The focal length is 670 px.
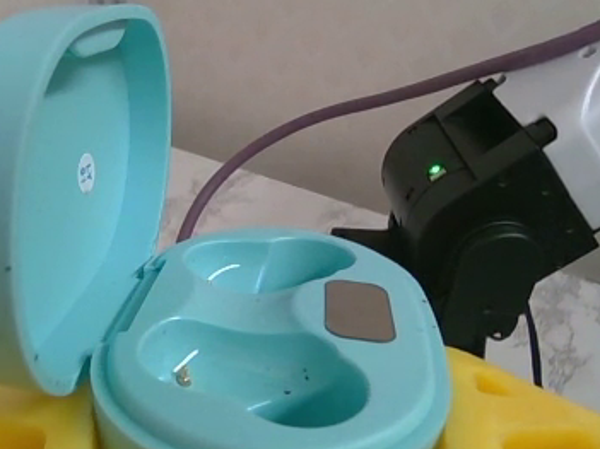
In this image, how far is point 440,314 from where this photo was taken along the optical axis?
0.881 feet

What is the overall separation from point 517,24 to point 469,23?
0.05m

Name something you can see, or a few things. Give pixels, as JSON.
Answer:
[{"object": "lid", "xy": [47, 197]}, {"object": "teal case", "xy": [269, 408]}]

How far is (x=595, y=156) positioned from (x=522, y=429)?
206 mm

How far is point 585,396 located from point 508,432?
1.793ft

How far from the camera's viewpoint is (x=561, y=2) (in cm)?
65.9

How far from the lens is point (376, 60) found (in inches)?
30.01

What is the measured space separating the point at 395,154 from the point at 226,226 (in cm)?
42.0

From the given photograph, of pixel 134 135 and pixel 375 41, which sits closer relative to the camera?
pixel 134 135

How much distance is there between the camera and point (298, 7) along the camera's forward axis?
767 millimetres

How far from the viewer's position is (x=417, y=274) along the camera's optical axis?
0.884ft

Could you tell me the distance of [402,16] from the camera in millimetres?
726

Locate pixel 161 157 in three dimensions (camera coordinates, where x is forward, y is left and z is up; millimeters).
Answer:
(105, 22, 11)

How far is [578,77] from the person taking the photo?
10.10 inches

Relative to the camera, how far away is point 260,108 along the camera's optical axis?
853 mm

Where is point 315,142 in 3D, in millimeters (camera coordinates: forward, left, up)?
(845, -19, 104)

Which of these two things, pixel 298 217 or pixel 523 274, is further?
pixel 298 217

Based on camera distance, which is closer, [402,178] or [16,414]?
[16,414]
